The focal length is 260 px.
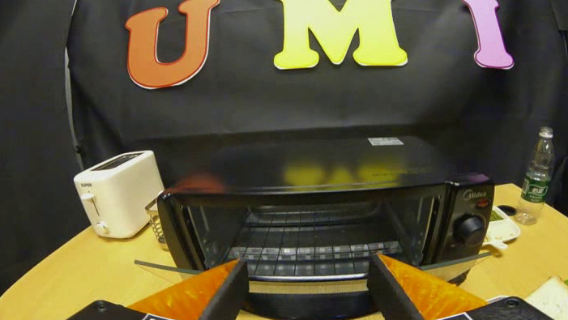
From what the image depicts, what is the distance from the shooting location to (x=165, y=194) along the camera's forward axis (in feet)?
0.737

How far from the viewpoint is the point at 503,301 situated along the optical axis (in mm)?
58

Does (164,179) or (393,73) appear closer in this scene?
(393,73)

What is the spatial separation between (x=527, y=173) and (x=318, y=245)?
1.340 ft

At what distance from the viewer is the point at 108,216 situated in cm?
40.9

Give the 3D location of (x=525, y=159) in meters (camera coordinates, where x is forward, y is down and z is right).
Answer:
(0.550, -0.002, 0.758)

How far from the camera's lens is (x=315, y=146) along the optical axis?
14.25 inches

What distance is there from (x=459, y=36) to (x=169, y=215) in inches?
30.31

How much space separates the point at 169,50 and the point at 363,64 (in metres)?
0.506

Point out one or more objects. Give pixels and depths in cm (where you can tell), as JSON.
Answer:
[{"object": "sandwich", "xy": [561, 302]}, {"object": "black electric oven", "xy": [314, 185], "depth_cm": 21.8}, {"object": "water bottle", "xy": [537, 172]}, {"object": "small white dish", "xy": [503, 229], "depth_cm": 31.5}, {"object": "white toaster", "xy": [118, 194], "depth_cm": 41.8}, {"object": "dark handle", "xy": [307, 306]}]

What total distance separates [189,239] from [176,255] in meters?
0.032

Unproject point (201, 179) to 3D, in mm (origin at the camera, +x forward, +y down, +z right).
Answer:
(259, 23, -86)

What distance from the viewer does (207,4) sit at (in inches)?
21.93

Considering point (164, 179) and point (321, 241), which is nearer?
point (321, 241)

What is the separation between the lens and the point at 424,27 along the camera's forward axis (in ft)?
1.691

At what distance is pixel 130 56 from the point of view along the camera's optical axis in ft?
1.949

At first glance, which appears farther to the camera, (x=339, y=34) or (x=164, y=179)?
(x=164, y=179)

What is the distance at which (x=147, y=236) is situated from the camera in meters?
0.450
